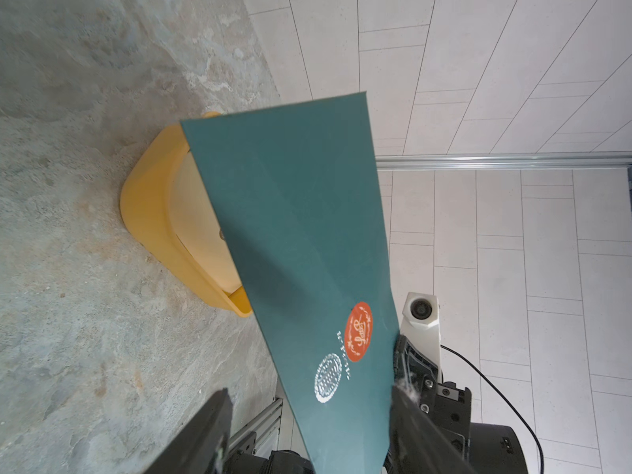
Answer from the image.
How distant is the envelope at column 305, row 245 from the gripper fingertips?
0.053 meters
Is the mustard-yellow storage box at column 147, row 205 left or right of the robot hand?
left
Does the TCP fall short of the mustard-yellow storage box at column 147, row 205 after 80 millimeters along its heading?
yes
